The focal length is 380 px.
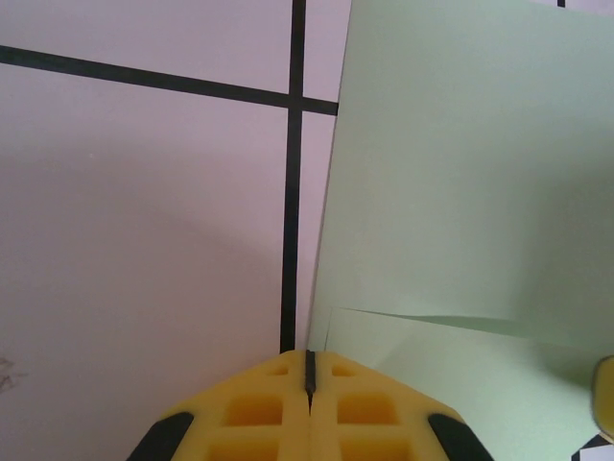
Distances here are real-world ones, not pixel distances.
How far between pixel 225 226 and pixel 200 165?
1.6cm

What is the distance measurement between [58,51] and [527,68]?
14.1cm

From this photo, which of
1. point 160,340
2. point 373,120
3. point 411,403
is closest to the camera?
point 411,403

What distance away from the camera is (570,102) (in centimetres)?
13.5

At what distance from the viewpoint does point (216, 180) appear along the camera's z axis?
9.5cm

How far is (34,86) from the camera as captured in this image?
0.275ft

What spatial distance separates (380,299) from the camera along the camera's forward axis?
0.106 meters

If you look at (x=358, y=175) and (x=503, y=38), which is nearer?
(x=358, y=175)

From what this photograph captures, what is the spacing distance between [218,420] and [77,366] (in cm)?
4.0

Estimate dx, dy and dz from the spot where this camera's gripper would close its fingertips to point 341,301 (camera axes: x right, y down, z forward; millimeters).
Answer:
(8, -16, 9)

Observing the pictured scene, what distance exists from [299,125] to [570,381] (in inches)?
4.61

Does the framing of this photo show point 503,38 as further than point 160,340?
Yes

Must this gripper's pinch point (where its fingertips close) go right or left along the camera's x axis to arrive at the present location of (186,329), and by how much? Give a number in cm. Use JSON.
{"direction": "left", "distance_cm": 3.0}

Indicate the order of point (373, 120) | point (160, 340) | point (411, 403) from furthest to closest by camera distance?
point (373, 120)
point (160, 340)
point (411, 403)

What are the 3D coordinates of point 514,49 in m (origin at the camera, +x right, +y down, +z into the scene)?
(0.072, -0.063, 0.129)

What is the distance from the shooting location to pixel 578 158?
0.134 m

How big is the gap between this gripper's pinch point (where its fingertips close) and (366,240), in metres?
0.038

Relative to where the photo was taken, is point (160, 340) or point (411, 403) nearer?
point (411, 403)

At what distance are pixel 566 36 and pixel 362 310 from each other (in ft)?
0.415

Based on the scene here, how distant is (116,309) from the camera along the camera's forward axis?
0.281 ft

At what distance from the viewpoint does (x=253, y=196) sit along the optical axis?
0.097 meters

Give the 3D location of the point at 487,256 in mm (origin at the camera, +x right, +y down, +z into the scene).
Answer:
(57, 8, 118)

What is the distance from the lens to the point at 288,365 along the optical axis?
0.083 meters

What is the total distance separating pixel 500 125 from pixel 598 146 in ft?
0.146

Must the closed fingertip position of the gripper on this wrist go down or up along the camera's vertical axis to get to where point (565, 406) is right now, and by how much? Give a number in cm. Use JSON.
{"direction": "down", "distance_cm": 2.2}

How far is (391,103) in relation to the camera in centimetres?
11.2

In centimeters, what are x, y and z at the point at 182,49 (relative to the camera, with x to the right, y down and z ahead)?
(-3.1, -4.6, 9.5)
